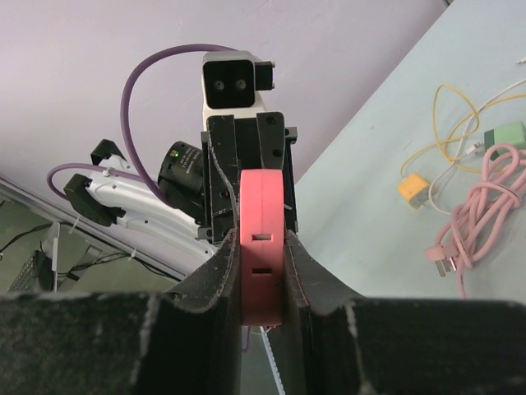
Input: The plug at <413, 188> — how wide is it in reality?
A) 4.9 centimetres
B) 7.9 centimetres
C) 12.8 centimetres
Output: A
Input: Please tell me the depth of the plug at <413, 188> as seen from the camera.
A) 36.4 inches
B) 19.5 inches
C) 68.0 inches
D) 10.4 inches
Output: B
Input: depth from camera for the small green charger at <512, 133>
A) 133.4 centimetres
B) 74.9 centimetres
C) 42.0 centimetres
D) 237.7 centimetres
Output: C
